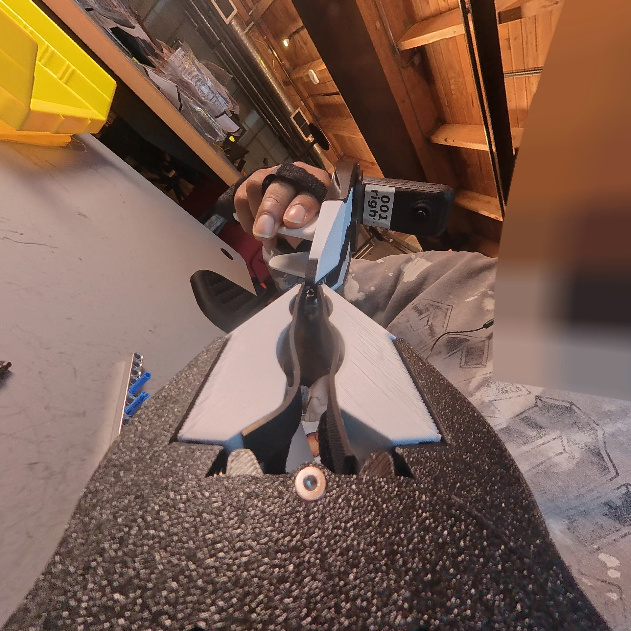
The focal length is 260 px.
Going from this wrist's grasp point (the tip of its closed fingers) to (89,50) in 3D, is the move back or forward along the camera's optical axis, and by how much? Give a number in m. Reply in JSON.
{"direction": "forward", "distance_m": 0.282}

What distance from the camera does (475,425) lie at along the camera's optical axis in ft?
0.221

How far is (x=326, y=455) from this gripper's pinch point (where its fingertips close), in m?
0.198

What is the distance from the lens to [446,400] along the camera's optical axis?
2.91 inches

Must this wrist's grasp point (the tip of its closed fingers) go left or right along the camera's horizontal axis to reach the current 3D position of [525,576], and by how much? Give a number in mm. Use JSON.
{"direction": "right", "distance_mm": 32}

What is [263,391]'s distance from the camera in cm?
7.6

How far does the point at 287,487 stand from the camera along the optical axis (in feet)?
0.168

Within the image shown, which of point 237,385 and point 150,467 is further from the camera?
point 237,385

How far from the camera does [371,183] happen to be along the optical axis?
254 mm

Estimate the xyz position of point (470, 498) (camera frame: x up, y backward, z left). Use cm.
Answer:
(-3.7, -5.4, -3.1)

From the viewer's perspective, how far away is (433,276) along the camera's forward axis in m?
0.404

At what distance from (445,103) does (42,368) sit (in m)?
4.847

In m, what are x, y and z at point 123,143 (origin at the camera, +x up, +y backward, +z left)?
(0.394, -0.605, 0.438)

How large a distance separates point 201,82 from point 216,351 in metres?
0.710

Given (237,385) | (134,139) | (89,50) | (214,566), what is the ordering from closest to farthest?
(214,566)
(237,385)
(89,50)
(134,139)

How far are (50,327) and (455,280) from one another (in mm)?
422

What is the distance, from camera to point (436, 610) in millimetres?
38

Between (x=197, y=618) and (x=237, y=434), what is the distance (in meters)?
0.031

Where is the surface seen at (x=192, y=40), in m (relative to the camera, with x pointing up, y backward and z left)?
(4.932, -4.755, 2.205)

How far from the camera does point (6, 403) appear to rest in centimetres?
12.8

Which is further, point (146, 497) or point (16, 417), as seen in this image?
point (16, 417)

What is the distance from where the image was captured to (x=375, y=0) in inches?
115.78

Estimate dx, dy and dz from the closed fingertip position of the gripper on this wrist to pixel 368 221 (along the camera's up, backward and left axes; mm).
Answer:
(82, -120, -55)

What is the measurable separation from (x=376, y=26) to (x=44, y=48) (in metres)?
4.113

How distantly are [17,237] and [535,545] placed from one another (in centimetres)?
32.1

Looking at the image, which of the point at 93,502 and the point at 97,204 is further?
the point at 97,204

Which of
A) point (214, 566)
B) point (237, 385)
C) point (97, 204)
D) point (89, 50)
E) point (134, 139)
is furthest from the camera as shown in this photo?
point (134, 139)
